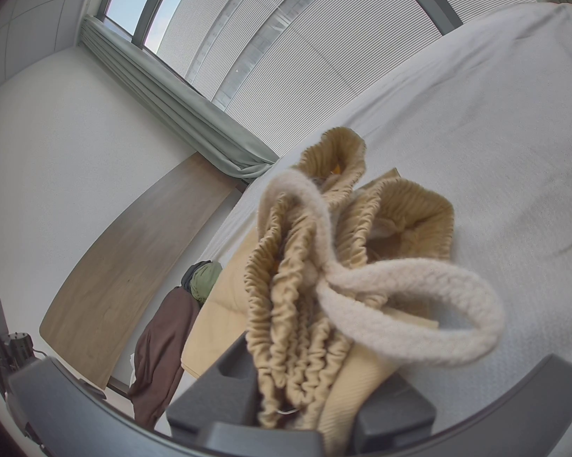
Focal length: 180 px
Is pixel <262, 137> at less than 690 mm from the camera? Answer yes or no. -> No.
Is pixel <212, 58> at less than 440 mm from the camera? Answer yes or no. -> No.
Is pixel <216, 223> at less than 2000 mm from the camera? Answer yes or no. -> Yes.
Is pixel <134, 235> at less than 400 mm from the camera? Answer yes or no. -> No.
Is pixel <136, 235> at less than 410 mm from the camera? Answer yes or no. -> No.
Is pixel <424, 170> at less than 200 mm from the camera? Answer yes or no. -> Yes.
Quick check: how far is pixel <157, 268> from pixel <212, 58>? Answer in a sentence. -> That's roughly 1282 mm.
